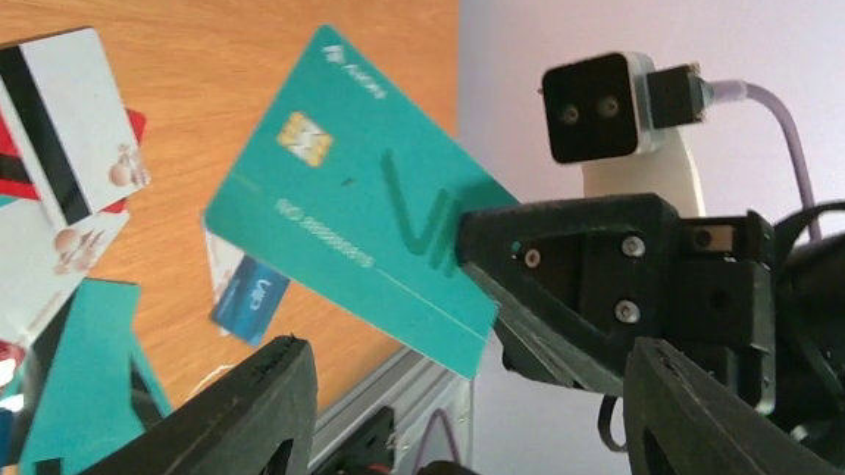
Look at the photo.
Query: Up or down, in the image from the gripper's camera, to point the fingers at the teal card at pixel (347, 191)? Return JSON.
Result: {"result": "up"}
Query: Left or right: where is the thin credit card at pixel (63, 113) relative to the jaws? Return JSON.
Result: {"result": "left"}
Query: How far forward is the thin credit card at pixel (63, 113), measured from the fingertips along where the gripper points, in metres? Return JSON.
Result: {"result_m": 0.179}
Query: How far does the teal card at pixel (347, 191) sit to either side of the jaws, in metres? Return JSON. Use signs: + is right.
Result: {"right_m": -0.028}
